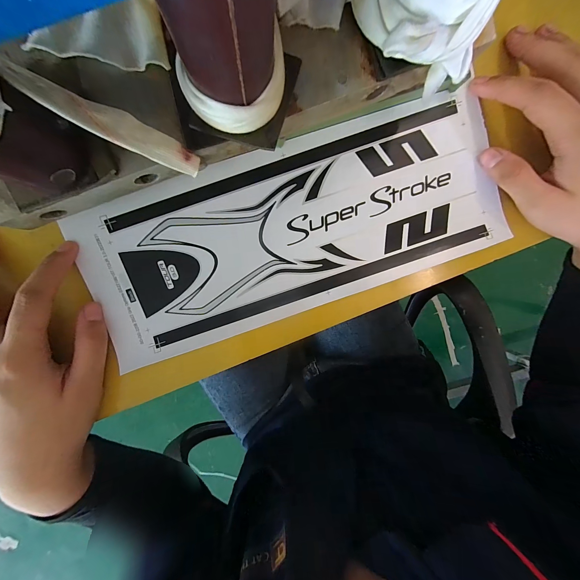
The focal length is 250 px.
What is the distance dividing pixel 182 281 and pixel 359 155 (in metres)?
0.163

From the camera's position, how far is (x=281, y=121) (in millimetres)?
140

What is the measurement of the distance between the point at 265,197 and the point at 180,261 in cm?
7.9

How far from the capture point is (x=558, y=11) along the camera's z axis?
0.266m

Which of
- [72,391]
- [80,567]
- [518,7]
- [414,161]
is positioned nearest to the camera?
[72,391]

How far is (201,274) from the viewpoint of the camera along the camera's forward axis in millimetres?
190

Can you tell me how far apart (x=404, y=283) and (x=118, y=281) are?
0.218m

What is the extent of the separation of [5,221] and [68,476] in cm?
17.1

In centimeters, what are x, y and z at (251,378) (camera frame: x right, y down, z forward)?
(-6.7, 15.4, 44.3)

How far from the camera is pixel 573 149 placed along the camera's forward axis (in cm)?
16.6

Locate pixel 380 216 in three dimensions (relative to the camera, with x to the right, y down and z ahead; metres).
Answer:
(0.070, -0.057, 0.197)

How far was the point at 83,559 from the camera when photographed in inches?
47.64

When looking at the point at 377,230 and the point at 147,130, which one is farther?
the point at 377,230

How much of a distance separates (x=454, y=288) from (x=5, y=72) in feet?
1.623

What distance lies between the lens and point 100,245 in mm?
182

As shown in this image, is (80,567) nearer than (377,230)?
No

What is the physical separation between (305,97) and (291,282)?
116 mm

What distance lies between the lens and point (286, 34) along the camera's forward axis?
13.6cm

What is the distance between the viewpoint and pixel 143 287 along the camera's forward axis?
0.189m

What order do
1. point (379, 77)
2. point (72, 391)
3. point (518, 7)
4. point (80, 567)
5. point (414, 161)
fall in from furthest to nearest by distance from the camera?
point (80, 567), point (518, 7), point (414, 161), point (72, 391), point (379, 77)

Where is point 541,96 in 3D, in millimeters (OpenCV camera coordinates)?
(163, -125, 165)

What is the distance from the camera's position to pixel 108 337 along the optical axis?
7.35 inches
